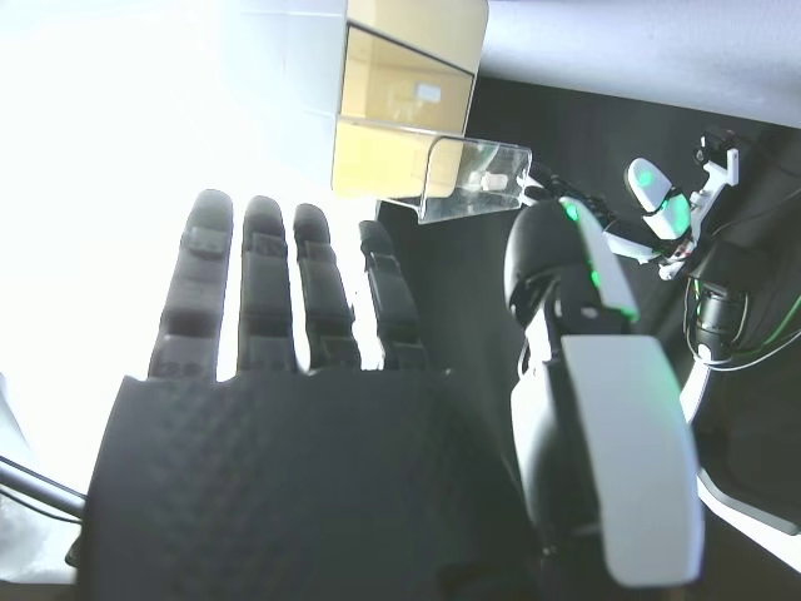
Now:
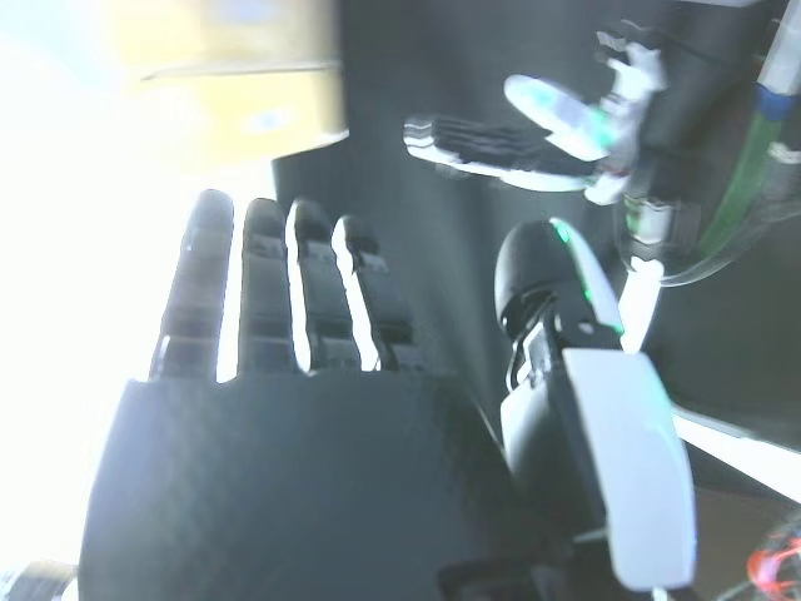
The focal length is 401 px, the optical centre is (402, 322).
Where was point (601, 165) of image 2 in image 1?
[675, 247]
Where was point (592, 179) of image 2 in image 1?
[666, 260]
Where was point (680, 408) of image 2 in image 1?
[728, 497]
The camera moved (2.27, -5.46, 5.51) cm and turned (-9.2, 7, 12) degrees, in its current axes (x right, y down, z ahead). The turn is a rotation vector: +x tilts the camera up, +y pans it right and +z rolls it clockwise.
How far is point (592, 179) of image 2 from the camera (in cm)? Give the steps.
In image 1: (666, 260)
Lens distortion: small
With the camera's turn undone = (666, 260) rotated by (9.2, -7, -12) degrees = (587, 150)
Shift in y = 150 - 179 = -29 px
Pixels from centre = 150 - 322 = -172 px
Depth = (focal length * move down - pixels from centre * move ahead) / shift = (401 * (-5.46) - (-172) * 5.51) / (-29) = (-2189.46 - (-947.72)) / (-29) = -1241.74 / (-29) = 42.8 cm
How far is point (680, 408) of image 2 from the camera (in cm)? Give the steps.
In image 1: (728, 497)
Lens distortion: too large to triangulate
Depth by eye ~ 49.6 cm
